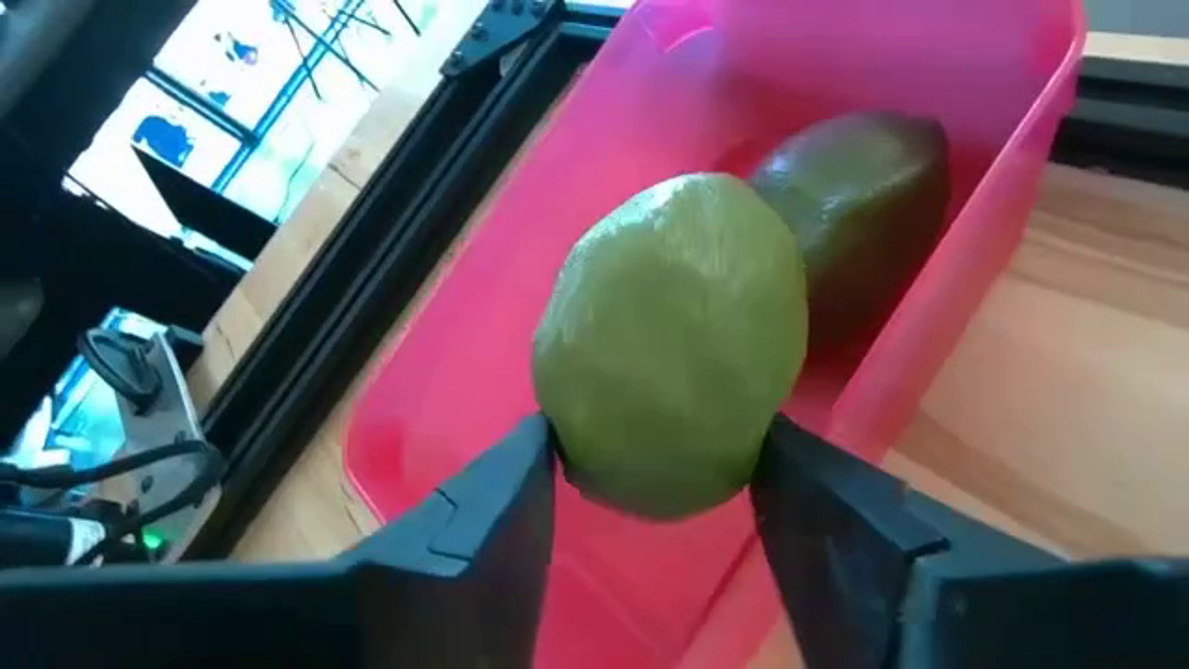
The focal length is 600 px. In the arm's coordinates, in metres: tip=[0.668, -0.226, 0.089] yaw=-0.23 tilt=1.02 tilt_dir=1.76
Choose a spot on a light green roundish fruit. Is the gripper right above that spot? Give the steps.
Light green roundish fruit: pixel (671, 337)
Going straight down, the gripper lands at: (663, 438)
Gap right in the picture ~ 0.014 m
Gap up in the picture ~ 0.006 m
Picture right, in the arm's axes = (cos(yaw), sin(yaw)) = (cos(-0.23), sin(-0.23)) = (0.974, -0.228)
Picture up, in the arm's axes = (-sin(yaw), cos(yaw)) = (0.228, 0.974)
Move = gap right * picture right + gap up * picture up = 0.014 * (0.974, -0.228) + 0.006 * (0.228, 0.974) = (0.015, 0.003) m
Target = tip + move = (0.668, -0.226) + (0.015, 0.003) = (0.683, -0.223) m
Distance to move = sqrt(0.015**2 + 0.003**2) = 0.015 m
Lined up (within 0.02 m)? 0.015 < 0.02, so yes
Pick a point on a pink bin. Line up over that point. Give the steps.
Pink bin: pixel (716, 73)
Going straight down, the gripper lands at: (663, 438)
Gap right in the picture ~ 0.005 m
Gap up in the picture ~ 0.148 m
Picture right, in the arm's axes = (cos(yaw), sin(yaw)) = (cos(-0.23), sin(-0.23)) = (0.974, -0.228)
Picture up, in the arm's axes = (-sin(yaw), cos(yaw)) = (0.228, 0.974)
Move = gap right * picture right + gap up * picture up = 0.005 * (0.974, -0.228) + 0.148 * (0.228, 0.974) = (0.039, 0.143) m
Target = tip + move = (0.668, -0.226) + (0.039, 0.143) = (0.707, -0.083) m
Distance to move = sqrt(0.039**2 + 0.143**2) = 0.148 m
Already lined up (within 0.02 m)? 0.148 >= 0.02, so no
